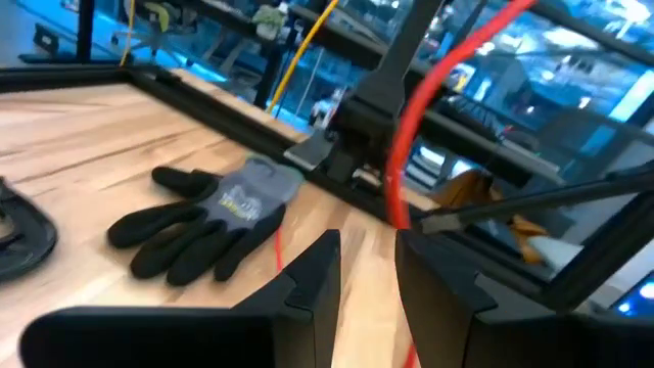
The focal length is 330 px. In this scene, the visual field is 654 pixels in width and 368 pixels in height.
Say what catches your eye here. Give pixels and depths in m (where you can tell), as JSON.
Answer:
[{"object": "wire", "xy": [398, 153]}, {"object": "grey-and-black glove", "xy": [204, 221], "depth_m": 0.303}]

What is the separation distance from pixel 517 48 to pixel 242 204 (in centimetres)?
330.0

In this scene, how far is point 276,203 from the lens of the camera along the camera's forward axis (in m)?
0.384

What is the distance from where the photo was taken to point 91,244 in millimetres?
255

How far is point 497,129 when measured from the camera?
0.854 metres

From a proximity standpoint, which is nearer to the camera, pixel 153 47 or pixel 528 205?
pixel 528 205

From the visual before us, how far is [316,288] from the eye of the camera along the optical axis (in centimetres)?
6.6

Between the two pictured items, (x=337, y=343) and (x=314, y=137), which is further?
(x=314, y=137)

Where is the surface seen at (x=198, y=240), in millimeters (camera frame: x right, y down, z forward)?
(-111, 45, 280)

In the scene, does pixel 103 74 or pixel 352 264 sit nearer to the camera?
pixel 352 264

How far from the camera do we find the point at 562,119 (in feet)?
3.643

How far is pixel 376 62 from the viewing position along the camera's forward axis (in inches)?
31.89

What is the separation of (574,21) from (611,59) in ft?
1.443

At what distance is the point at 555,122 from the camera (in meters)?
1.119

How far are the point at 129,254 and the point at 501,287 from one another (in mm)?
277

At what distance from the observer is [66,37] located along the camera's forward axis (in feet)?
8.093

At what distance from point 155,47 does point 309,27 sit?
2.806 metres

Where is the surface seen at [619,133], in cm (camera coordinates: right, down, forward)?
(88.2, -16.4, 99.7)
